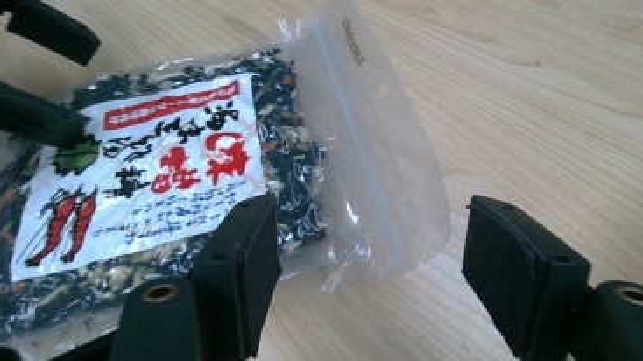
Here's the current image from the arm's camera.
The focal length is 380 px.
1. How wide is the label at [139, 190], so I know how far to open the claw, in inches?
4.6 inches
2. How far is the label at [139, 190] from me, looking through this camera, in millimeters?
182 millimeters
